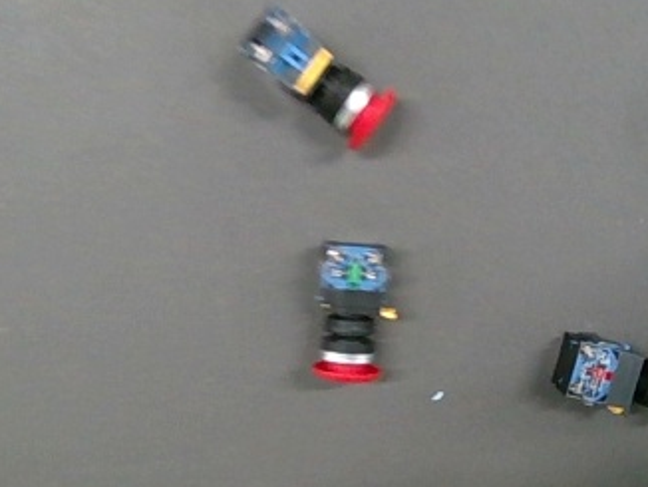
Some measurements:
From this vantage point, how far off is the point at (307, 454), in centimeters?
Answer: Looks like 45.0 centimeters.
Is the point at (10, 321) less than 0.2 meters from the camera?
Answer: No
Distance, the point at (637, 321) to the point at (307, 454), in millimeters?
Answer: Approximately 210 millimeters.
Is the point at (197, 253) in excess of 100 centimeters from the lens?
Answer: No
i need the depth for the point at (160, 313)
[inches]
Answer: About 17.3 inches from the camera.
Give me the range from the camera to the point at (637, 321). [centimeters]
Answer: Estimated at 44.5 centimeters.
